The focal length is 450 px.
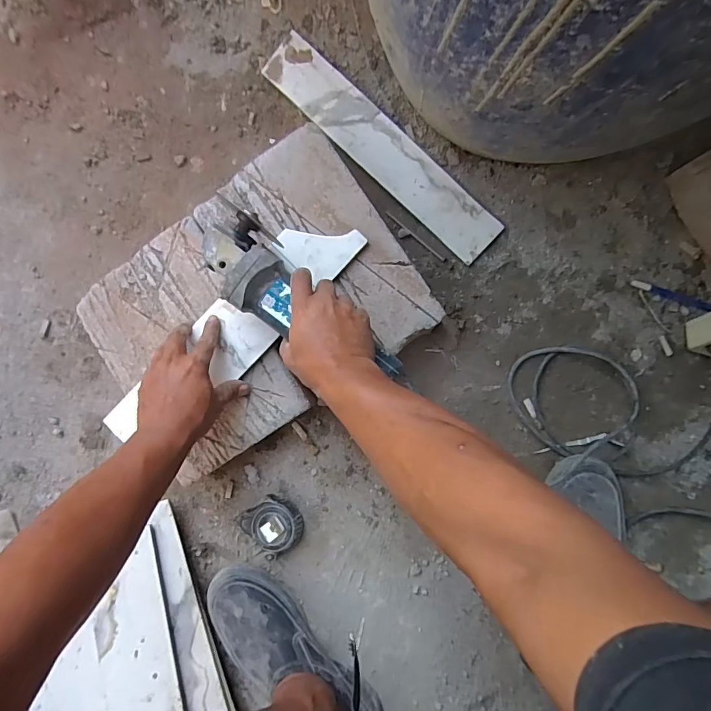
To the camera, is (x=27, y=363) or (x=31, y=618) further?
(x=27, y=363)

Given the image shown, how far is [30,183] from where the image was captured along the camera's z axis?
65.4 cm

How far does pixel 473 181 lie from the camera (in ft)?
2.042

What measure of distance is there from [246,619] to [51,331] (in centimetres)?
48.8

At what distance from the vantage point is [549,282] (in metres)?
0.632

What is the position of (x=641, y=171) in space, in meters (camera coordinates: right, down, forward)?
(0.387, -0.249, 0.608)

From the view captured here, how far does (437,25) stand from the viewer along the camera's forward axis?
387 mm

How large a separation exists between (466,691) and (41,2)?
1086mm

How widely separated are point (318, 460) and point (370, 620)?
0.226m

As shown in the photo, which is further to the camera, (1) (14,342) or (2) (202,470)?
(1) (14,342)

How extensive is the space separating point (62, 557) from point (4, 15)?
75.9cm

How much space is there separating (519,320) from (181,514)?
21.99 inches

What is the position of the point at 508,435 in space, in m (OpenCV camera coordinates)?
(0.214, 0.113, 0.630)

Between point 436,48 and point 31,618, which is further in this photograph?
point 436,48

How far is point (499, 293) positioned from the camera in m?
0.638

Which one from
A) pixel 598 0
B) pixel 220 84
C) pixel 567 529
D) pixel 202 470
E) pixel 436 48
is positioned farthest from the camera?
pixel 220 84

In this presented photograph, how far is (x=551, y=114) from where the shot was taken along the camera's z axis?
41.5 cm

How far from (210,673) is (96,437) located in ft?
1.181

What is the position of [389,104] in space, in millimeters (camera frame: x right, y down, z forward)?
(47, -350, 625)

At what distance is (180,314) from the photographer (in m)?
0.576

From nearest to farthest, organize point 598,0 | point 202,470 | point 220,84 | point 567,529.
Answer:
point 567,529, point 598,0, point 202,470, point 220,84

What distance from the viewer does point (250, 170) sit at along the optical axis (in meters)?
0.573

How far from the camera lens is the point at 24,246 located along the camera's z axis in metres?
0.662
